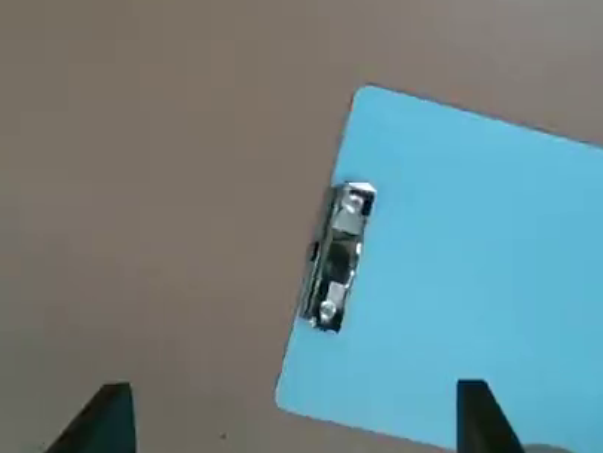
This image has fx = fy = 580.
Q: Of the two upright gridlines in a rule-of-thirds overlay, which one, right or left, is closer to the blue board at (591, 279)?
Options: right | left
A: right
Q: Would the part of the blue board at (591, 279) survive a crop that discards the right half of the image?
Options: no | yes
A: no
